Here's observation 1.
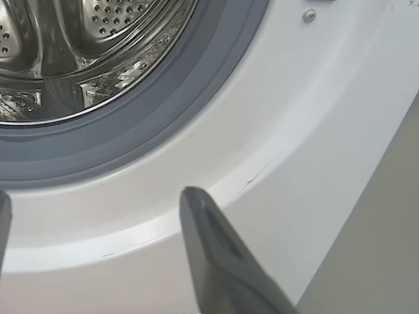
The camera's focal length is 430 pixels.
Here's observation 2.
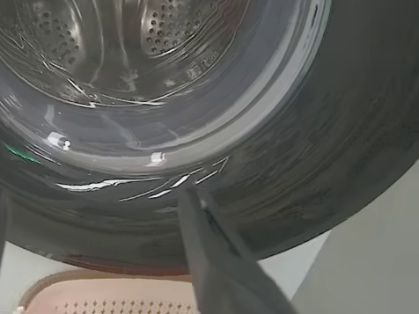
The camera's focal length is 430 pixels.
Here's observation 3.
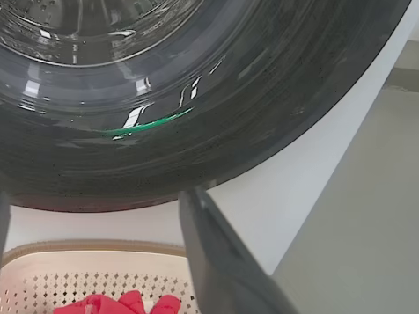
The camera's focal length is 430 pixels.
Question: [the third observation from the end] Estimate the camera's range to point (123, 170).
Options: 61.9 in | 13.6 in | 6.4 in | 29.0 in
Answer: 13.6 in

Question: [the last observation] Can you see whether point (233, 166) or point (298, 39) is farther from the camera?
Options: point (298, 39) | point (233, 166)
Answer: point (233, 166)

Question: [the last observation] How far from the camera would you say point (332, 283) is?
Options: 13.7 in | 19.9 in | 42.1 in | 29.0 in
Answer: 29.0 in

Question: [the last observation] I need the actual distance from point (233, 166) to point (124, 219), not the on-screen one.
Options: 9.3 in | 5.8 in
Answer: 5.8 in

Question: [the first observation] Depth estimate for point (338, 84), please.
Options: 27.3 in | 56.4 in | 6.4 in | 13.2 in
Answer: 13.2 in

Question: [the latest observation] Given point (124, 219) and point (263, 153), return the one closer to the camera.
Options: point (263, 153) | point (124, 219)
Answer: point (263, 153)

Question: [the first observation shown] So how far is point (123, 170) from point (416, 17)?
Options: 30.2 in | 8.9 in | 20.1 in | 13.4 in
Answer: 8.9 in

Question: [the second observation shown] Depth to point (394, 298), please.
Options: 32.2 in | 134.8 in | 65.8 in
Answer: 32.2 in

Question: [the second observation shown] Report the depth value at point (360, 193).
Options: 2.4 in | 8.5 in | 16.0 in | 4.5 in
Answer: 16.0 in

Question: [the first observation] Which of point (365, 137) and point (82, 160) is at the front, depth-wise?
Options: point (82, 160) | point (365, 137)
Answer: point (82, 160)

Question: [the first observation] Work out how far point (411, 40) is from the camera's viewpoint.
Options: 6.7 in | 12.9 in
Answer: 12.9 in

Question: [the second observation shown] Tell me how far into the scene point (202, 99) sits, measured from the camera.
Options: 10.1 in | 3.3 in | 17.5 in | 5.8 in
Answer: 17.5 in

